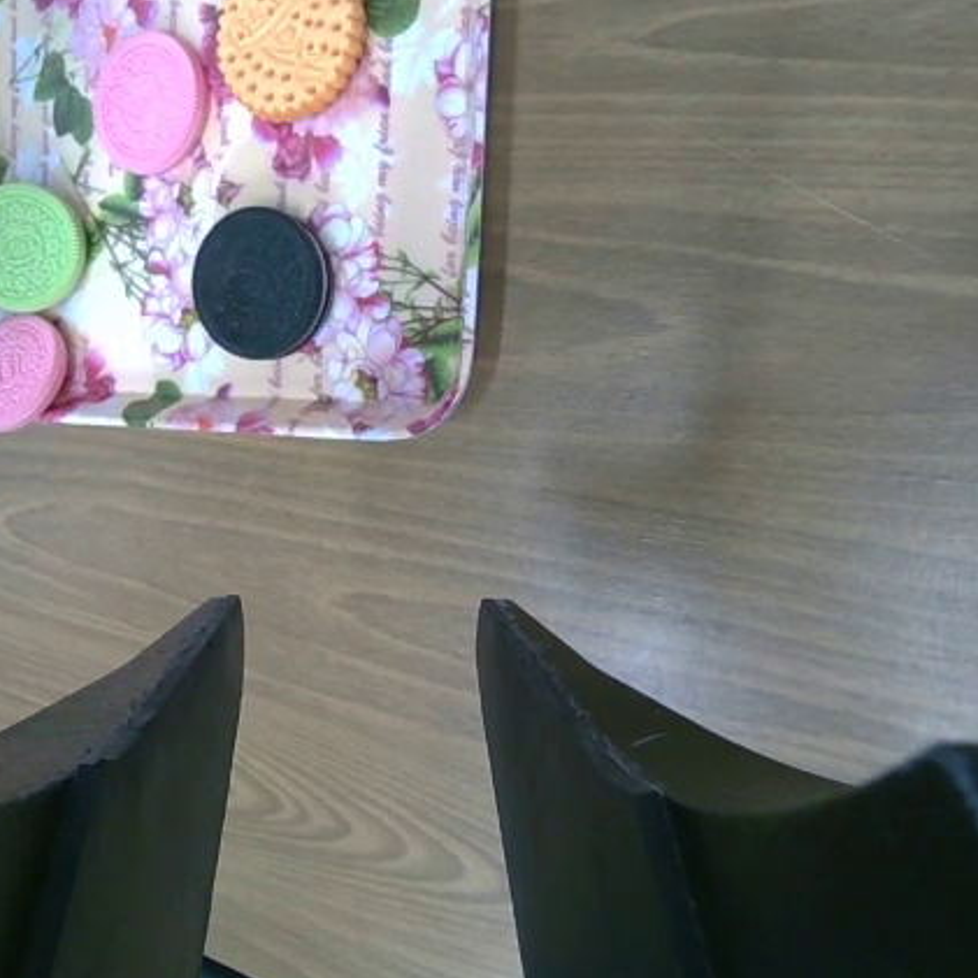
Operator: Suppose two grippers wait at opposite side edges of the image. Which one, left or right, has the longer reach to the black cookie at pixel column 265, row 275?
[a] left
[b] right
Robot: [b] right
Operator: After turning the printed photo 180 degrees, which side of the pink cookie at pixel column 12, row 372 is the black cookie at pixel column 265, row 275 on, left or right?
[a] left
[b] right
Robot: [a] left
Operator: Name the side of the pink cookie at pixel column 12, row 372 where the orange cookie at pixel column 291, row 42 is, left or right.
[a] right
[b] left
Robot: [a] right
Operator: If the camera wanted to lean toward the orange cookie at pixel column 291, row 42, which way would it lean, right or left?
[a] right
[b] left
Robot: [b] left
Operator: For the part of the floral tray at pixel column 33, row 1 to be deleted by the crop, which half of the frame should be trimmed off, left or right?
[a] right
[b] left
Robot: [b] left
